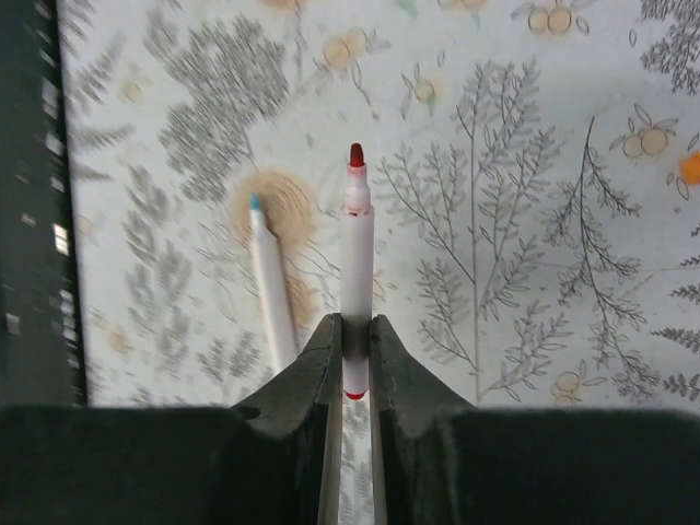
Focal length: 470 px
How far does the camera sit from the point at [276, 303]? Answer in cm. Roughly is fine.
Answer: approx. 22 cm
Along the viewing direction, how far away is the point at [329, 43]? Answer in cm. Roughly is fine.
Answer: approx. 21 cm
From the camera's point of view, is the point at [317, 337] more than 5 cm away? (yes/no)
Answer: yes
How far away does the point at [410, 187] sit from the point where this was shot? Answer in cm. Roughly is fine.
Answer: approx. 21 cm
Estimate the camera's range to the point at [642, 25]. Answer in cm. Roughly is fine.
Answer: approx. 18 cm
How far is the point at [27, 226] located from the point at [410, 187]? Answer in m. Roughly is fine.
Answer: approx. 0.20 m
